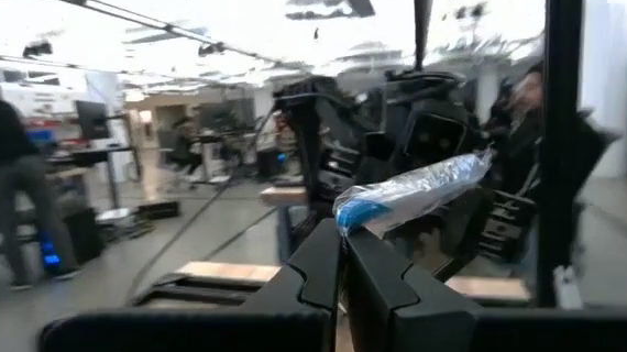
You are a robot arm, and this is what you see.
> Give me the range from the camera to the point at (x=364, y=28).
498.8 cm
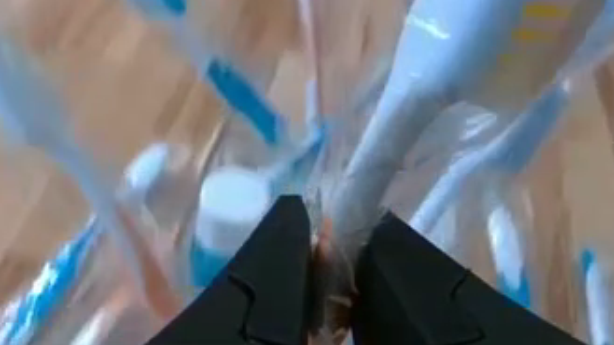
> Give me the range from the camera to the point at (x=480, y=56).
8.6 cm
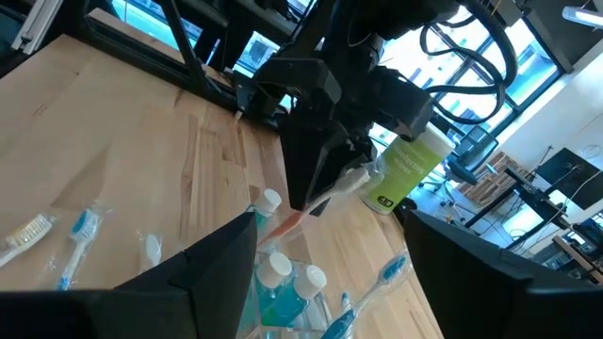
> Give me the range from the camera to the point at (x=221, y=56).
101.0 cm
